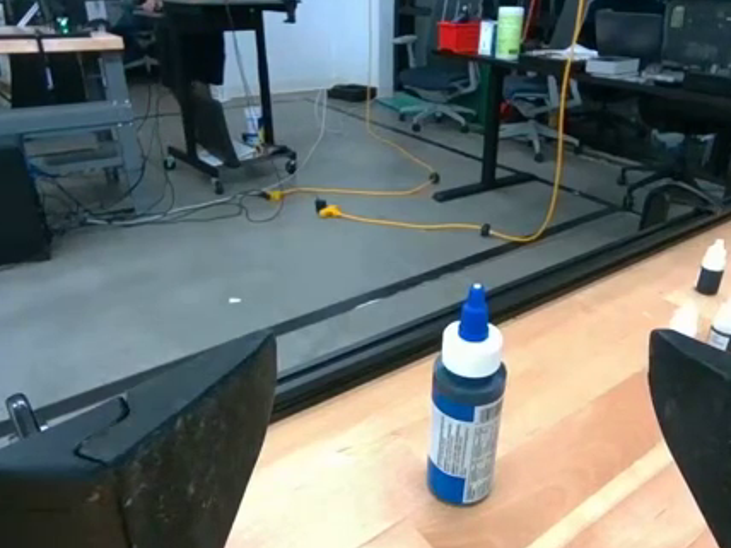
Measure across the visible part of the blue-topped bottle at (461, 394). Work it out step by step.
Actual size ≈ 3.2 cm
Edges: (433, 392), (503, 397)
Size in the image = √((503 - 433)² + (397 - 392)²) = 70 px
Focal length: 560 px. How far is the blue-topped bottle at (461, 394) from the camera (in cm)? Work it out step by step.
Depth = focal length · actual size / size in the image = 560 · 3.2 / 70 = 25.6 cm
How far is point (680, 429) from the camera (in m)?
0.095
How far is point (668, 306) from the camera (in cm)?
46.4
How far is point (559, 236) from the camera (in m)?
2.558
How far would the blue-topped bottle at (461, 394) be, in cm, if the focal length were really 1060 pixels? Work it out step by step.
Depth = focal length · actual size / size in the image = 1060 · 3.2 / 70 = 48.5 cm
